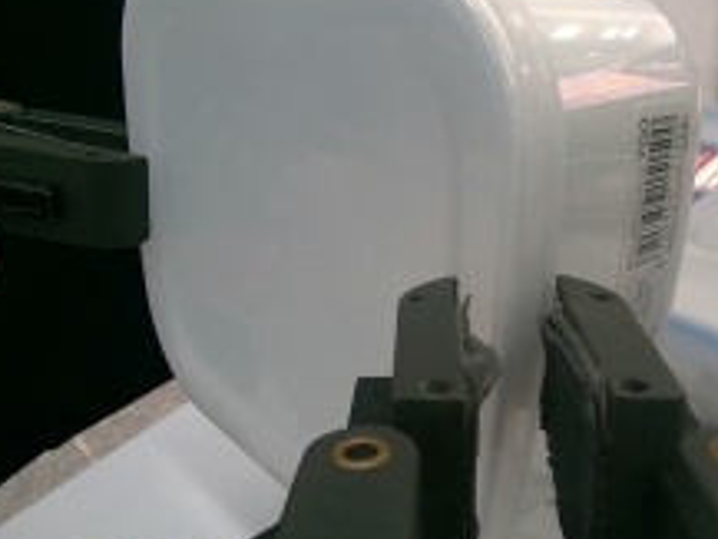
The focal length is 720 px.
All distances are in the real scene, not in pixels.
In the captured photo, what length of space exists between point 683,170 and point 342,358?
86mm

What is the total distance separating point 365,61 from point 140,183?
0.291 ft

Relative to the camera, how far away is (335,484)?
2.51 inches

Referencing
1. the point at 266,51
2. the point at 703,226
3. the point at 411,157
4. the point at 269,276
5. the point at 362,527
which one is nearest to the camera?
the point at 362,527

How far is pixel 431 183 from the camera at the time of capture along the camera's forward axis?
124 millimetres

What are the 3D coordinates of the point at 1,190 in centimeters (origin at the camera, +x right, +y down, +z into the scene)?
(-8.2, -1.8, 17.8)

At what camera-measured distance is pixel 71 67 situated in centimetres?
113.6

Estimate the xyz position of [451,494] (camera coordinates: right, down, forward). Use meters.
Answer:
(0.010, 0.024, 0.074)

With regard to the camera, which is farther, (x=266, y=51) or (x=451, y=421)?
(x=266, y=51)

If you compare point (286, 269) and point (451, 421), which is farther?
point (286, 269)

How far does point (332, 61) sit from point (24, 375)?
1258mm

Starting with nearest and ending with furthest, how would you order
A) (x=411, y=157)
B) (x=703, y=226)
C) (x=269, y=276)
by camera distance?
1. (x=411, y=157)
2. (x=269, y=276)
3. (x=703, y=226)

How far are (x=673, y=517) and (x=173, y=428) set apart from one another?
1.885 ft

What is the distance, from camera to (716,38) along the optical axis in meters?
1.504

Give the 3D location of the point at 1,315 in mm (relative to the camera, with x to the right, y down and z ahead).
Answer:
(-551, 74, 1181)

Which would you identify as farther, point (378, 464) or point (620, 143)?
point (620, 143)

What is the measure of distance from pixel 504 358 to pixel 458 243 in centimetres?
2.1

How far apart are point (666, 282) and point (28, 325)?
3.981 ft

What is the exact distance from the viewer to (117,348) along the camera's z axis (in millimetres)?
1323

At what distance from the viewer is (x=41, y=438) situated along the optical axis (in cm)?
132.9

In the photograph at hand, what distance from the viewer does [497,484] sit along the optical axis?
0.118m

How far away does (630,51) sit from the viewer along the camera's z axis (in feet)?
0.409

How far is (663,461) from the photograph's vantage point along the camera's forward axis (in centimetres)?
7.1
